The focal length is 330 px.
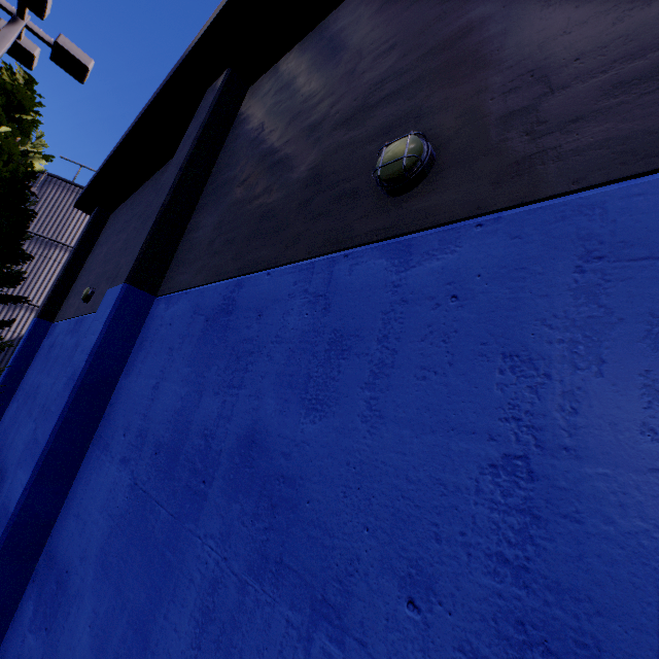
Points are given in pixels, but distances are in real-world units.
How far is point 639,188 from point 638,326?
2.27ft

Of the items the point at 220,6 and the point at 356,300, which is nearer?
the point at 356,300

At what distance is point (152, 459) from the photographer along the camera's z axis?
11.3ft

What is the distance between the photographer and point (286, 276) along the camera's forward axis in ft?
10.4

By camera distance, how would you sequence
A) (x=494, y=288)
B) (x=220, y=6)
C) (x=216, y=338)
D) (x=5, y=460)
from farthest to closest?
(x=5, y=460)
(x=220, y=6)
(x=216, y=338)
(x=494, y=288)

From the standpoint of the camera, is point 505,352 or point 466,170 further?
point 466,170

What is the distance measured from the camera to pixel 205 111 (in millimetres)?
6449

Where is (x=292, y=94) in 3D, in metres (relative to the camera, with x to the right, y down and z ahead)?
(-0.56, -3.63, 5.09)

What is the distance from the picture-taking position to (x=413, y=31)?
3.44 m

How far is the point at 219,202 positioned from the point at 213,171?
4.64 feet

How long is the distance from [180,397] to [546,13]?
4.50 m

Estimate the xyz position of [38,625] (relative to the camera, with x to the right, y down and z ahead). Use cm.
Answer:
(-321, 326, 363)

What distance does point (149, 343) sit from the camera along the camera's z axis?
4848mm

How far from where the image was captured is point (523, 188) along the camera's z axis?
1.90 meters

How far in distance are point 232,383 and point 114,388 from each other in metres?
3.13

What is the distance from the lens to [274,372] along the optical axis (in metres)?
2.71

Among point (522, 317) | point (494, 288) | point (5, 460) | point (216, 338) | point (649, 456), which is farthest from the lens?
point (5, 460)

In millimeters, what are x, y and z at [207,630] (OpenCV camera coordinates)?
(-785, 1937, 2119)

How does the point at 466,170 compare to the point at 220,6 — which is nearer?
the point at 466,170

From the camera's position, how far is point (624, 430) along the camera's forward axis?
124 cm

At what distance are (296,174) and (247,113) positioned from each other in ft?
11.6

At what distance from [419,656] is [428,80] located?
392 centimetres

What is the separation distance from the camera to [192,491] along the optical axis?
2.80m
